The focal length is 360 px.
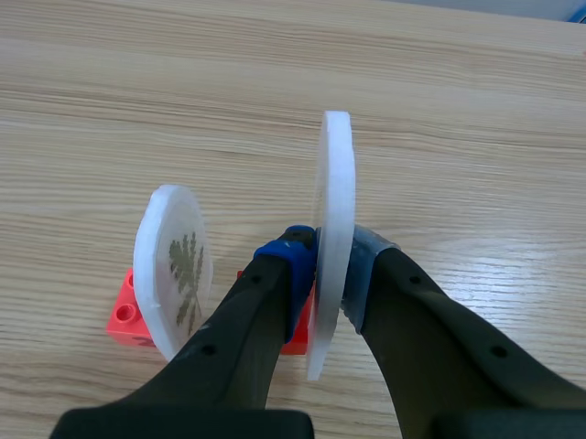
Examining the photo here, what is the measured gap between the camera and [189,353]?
66 mm

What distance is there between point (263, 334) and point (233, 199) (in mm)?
144

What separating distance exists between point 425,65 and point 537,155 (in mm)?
123

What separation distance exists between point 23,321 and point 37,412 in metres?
0.044

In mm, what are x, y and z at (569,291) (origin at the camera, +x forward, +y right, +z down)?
(204, 157, 37)

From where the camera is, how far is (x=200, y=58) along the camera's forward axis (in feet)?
0.962

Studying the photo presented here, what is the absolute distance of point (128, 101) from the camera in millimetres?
259

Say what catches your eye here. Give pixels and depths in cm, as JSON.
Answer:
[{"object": "table", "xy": [458, 110], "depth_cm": 28.5}, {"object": "white disc", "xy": [334, 183], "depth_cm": 9.0}, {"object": "red block", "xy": [129, 315], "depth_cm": 15.6}]

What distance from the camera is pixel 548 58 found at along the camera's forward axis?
34.3cm

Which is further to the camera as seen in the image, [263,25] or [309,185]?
[263,25]

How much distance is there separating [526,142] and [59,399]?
1.095 ft

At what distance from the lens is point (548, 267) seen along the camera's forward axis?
0.696 ft

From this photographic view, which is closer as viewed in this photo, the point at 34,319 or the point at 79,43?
the point at 34,319

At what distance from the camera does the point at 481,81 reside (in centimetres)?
31.1

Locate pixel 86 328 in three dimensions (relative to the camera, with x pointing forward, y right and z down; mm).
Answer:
(172, -101, 49)

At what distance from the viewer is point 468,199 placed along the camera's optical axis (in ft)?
0.772

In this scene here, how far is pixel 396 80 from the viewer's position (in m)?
0.299

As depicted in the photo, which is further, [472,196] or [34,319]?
[472,196]
